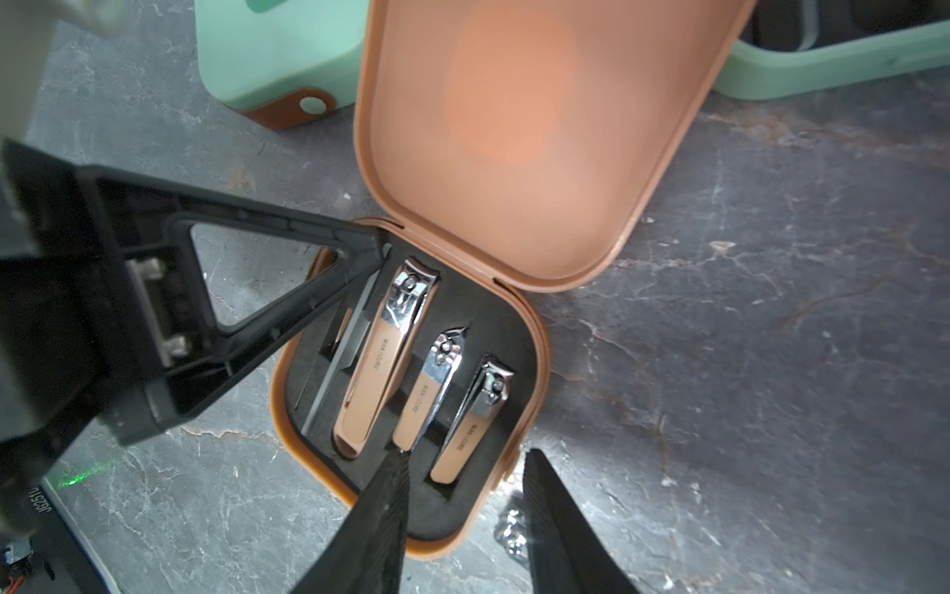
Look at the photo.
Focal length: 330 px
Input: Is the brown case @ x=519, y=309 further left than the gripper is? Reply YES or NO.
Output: NO
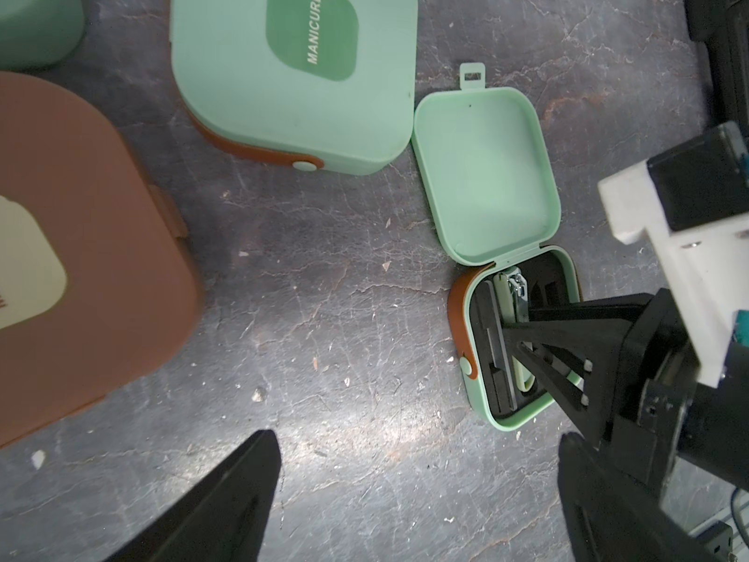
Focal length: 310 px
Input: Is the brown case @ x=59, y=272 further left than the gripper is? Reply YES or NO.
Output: YES
